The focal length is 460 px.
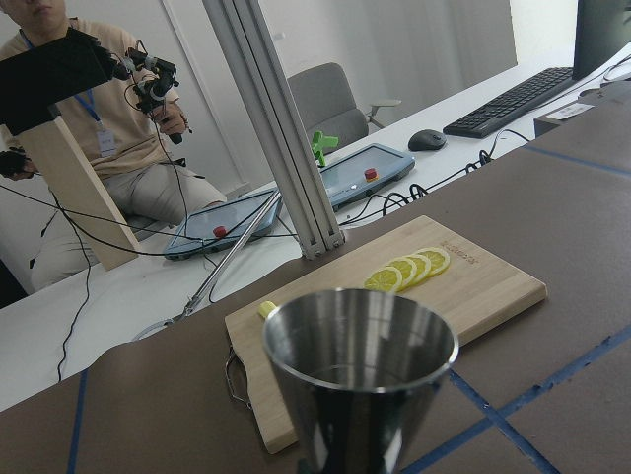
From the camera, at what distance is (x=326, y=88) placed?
2.24m

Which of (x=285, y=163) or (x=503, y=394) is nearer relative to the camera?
(x=503, y=394)

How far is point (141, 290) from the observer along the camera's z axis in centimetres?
106.6

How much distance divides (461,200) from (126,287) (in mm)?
808

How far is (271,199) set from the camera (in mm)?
1116

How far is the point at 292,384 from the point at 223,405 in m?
0.35

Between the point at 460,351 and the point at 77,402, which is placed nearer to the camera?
the point at 460,351

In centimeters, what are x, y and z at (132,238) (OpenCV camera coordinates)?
(-50.5, -0.3, 126.2)

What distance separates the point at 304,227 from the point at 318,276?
87 millimetres

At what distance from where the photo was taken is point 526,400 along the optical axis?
0.40 m

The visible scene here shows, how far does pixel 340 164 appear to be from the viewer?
1254 millimetres

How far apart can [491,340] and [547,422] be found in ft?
0.34

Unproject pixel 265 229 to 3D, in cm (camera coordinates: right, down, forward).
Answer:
(-12.0, -2.4, 109.2)

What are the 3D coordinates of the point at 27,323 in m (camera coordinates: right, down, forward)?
(-0.711, 0.206, 1.125)

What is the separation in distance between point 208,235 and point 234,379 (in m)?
0.64

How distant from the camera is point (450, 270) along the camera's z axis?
0.56 meters

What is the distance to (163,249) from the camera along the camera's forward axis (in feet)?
4.04

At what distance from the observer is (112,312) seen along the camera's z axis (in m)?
1.02

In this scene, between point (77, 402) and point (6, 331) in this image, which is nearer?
point (77, 402)

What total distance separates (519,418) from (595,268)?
0.21m

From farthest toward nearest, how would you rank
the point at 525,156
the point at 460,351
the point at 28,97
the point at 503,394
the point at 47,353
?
the point at 28,97
the point at 47,353
the point at 525,156
the point at 460,351
the point at 503,394

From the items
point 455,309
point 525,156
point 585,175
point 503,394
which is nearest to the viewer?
point 503,394

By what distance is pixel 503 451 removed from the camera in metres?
0.37
